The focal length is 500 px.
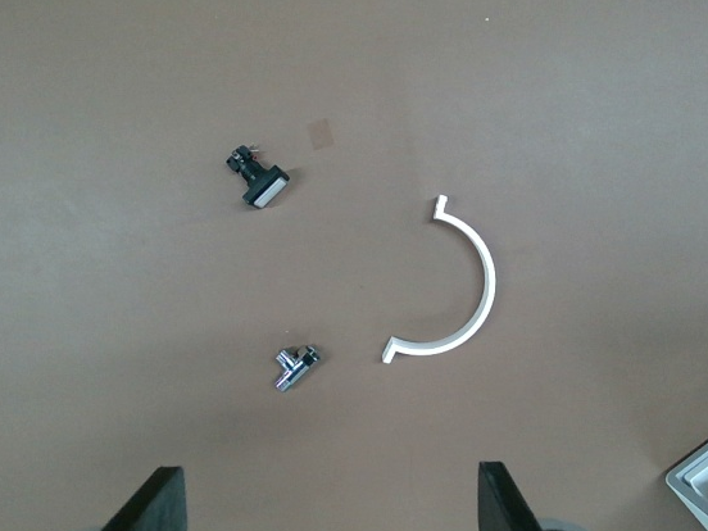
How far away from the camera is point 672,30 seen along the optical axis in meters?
0.53

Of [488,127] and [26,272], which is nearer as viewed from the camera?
[488,127]

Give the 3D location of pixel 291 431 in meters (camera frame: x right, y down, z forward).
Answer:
(-0.074, 0.197, 0.583)

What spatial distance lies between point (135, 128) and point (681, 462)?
738mm

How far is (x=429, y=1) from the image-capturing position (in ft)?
1.77

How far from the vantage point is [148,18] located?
0.56 m

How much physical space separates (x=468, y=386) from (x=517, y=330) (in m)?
0.09

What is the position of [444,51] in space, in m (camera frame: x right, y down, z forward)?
(0.098, -0.230, 0.543)

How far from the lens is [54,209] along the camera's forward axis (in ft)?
1.89

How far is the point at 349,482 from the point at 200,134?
1.442ft

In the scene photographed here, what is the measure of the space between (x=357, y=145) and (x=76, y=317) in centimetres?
38.3

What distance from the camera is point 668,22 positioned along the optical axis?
52.9cm

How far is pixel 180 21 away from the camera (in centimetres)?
55.5

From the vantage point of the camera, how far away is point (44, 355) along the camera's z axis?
591 mm

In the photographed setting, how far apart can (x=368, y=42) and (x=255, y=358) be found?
374 mm

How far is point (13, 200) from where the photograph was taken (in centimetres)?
57.8

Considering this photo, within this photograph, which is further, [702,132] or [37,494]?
[37,494]

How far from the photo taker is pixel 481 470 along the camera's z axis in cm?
14.5

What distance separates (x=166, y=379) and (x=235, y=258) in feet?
0.55

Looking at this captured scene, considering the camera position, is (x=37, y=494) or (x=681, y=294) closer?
(x=681, y=294)

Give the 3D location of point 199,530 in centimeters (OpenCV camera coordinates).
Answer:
(-19.0, 32.6, 59.7)
